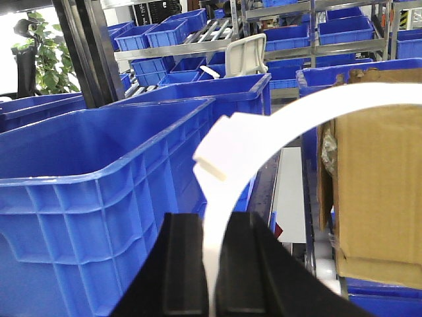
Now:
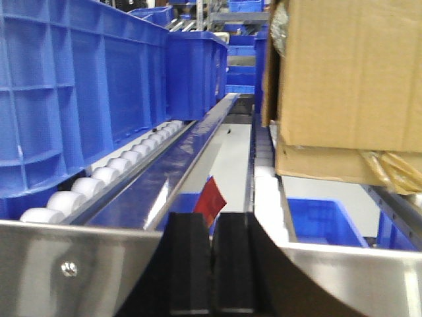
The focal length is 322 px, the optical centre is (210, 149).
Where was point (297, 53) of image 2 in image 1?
[350, 178]
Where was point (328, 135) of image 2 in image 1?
[386, 249]
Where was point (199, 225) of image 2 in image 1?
on the gripper
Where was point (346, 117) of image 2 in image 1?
[403, 235]
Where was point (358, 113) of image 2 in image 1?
[415, 232]
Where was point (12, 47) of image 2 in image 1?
[110, 224]
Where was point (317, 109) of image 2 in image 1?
[374, 226]
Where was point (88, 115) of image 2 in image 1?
hidden
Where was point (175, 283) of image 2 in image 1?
on the gripper
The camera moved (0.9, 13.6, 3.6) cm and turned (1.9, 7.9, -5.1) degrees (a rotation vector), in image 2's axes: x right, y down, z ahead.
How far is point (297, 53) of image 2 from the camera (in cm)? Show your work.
Same point in image 1: (350, 178)
Lens distortion: small
With the camera's turn undone = (350, 178) rotated by (-1.9, -7.9, 5.1) degrees = (297, 197)
Parallax in y = 197 - 53 = 144 px
Pixels from centre = 197 - 149 = 48 px
Depth = (focal length × move down - pixels from centre × move ahead) / parallax = (322 × 13.6 - 48 × 3.6) / 144 = (4379.2 - 172.8) / 144 = 4206.4 / 144 = 29.2 cm
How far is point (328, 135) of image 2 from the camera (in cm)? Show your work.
Same point in image 1: (386, 249)
Lens distortion: small
With the camera's turn undone = (386, 249) rotated by (-1.9, -7.9, 5.1) degrees = (324, 267)
Parallax in y = 267 - 135 = 132 px
Pixels from centre = 267 - 149 = 118 px
Depth = (focal length × move down - pixels from centre × move ahead) / parallax = (322 × 13.6 - 118 × 3.6) / 132 = (4379.2 - 424.8) / 132 = 3954.4 / 132 = 30.0 cm
